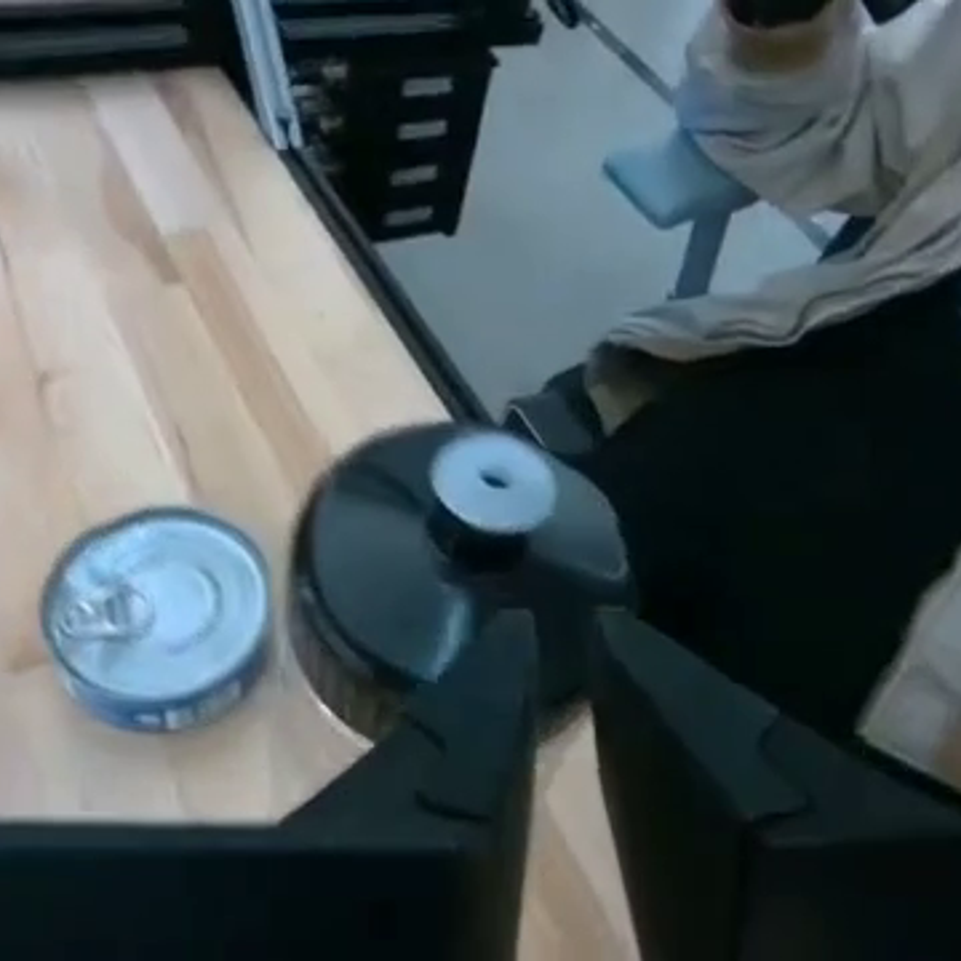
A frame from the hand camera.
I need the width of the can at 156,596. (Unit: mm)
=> about 83 millimeters
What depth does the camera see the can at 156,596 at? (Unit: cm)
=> about 33.3 centimeters
